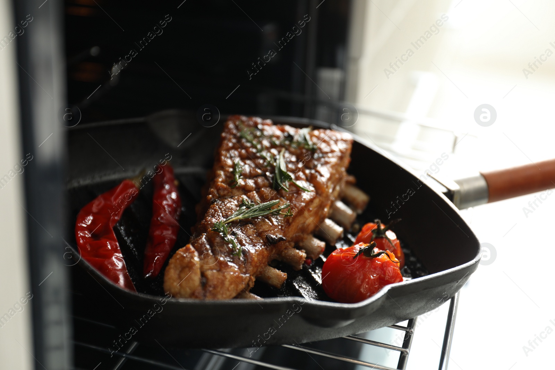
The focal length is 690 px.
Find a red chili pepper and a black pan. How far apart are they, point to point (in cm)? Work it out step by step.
Red chili pepper: pixel (162, 222), depth ~ 47.5 cm
Black pan: pixel (301, 291), depth ~ 43.9 cm
Difference across the image ~ 10.4 cm
Depth difference = 47.5 - 43.9 = 3.6 cm
Straight-line distance = sqrt(difference across the image**2 + depth difference**2) = sqrt(10.4**2 + 3.6**2) = 11.0 cm
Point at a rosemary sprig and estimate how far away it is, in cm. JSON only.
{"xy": [246, 214], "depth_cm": 42.8}
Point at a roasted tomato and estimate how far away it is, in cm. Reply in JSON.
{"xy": [358, 272], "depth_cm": 41.5}
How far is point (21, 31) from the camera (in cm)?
25.3
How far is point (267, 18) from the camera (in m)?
0.64
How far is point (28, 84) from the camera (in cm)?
25.6
